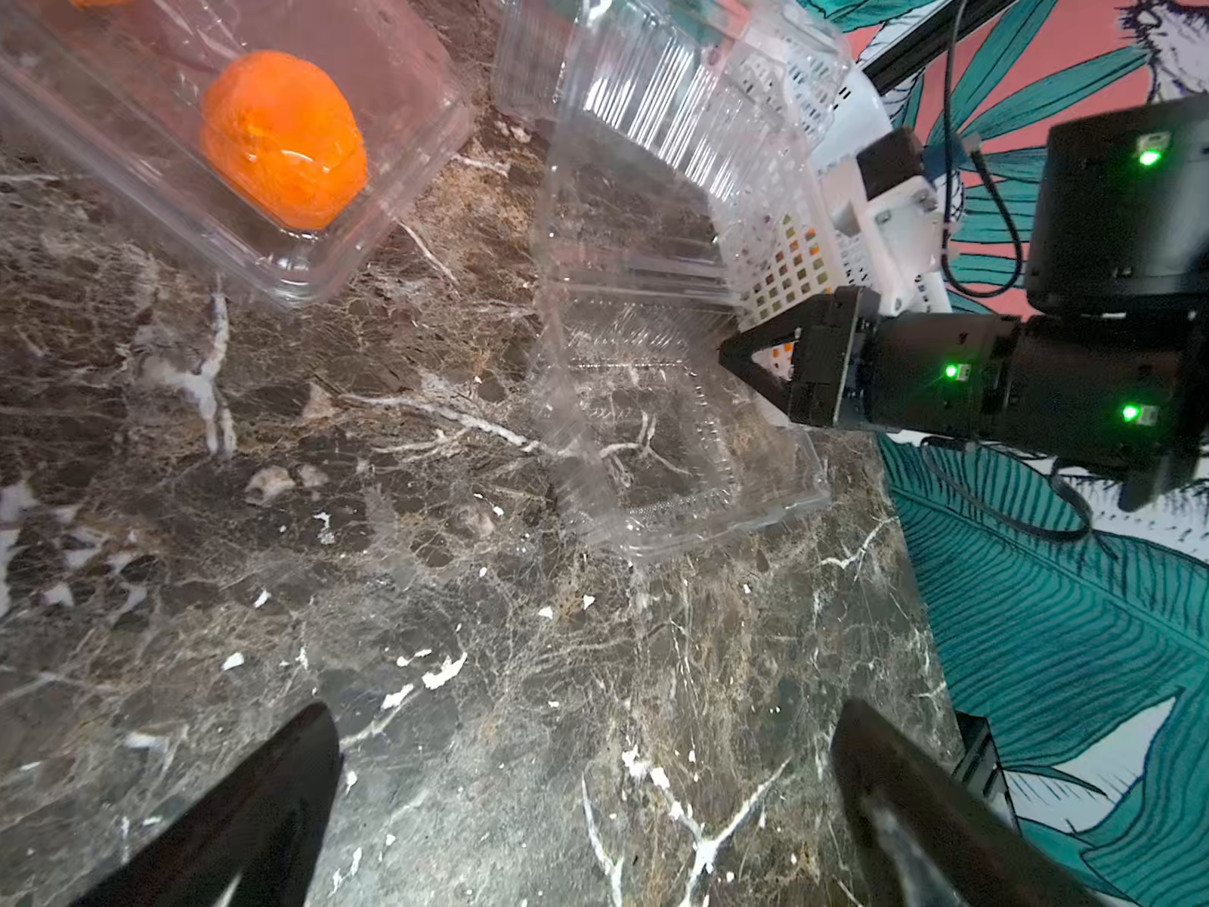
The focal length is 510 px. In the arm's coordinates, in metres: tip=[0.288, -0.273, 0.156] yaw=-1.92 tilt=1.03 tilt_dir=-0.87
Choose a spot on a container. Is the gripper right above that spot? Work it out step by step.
Container: at (103, 77)
Where the gripper would land: (346, 688)
Error right in the picture ≈ -0.122 m
Error up in the picture ≈ 0.203 m
Picture right, in the arm's axes = (cos(yaw), sin(yaw)) = (cos(-1.92), sin(-1.92)) = (-0.342, -0.940)
Picture up, in the arm's axes = (-sin(yaw), cos(yaw)) = (0.940, -0.342)
Move = error right × picture right + error up × picture up = -0.122 × (-0.342, -0.940) + 0.203 × (0.940, -0.342) = (0.233, 0.045) m
New position = tip + move = (0.288, -0.273) + (0.233, 0.045) = (0.521, -0.228) m
Length of the move = √(0.233² + 0.045²) = 0.237 m
Lined up (within 0.02 m)? 0.237 ≥ 0.02, so no
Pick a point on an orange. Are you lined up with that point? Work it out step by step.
Orange: at (279, 130)
Where the gripper would land: (346, 688)
Error right in the picture ≈ -0.066 m
Error up in the picture ≈ 0.179 m
Picture right, in the arm's axes = (cos(yaw), sin(yaw)) = (cos(-1.92), sin(-1.92)) = (-0.342, -0.940)
Picture up, in the arm's axes = (-sin(yaw), cos(yaw)) = (0.940, -0.342)
Move = error right × picture right + error up × picture up = -0.066 × (-0.342, -0.940) + 0.179 × (0.940, -0.342) = (0.191, 0.001) m
New position = tip + move = (0.288, -0.273) + (0.191, 0.001) = (0.479, -0.272) m
Length of the move = √(0.191² + 0.001²) = 0.191 m
Lined up (within 0.02 m)? 0.191 ≥ 0.02, so no
